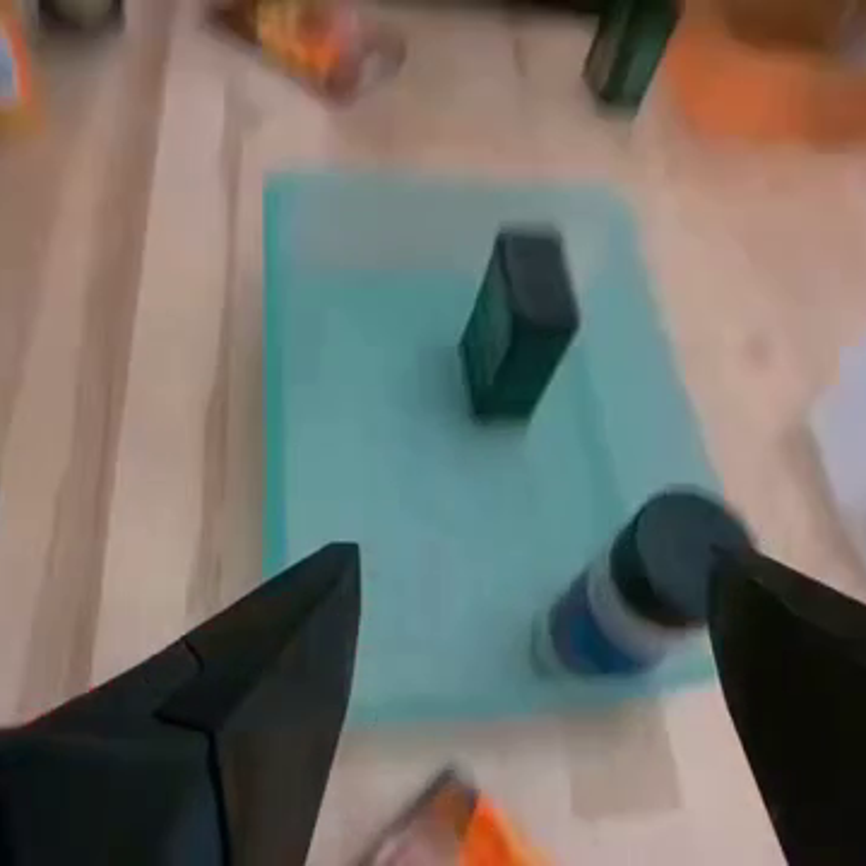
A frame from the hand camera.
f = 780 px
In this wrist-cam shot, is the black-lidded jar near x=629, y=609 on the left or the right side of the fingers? The side of the gripper that the black-lidded jar near x=629, y=609 is on is the right.
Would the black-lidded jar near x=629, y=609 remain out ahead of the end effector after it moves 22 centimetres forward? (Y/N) N
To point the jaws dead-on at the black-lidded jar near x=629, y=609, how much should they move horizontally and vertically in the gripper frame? Aligning the claw with the black-lidded jar near x=629, y=609 in the tool frame takes 4.6 centimetres to the right and 9.0 centimetres down.
